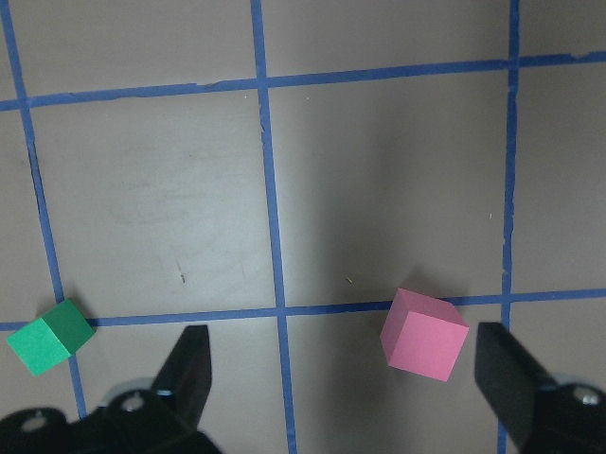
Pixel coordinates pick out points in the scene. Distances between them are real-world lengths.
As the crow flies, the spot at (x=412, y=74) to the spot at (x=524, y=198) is 166 mm.
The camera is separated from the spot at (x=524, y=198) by 441 mm.
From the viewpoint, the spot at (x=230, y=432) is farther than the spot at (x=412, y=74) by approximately 86 mm.
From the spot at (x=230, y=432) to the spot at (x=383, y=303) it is 232 mm.
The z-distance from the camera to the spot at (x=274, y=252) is 459 mm.
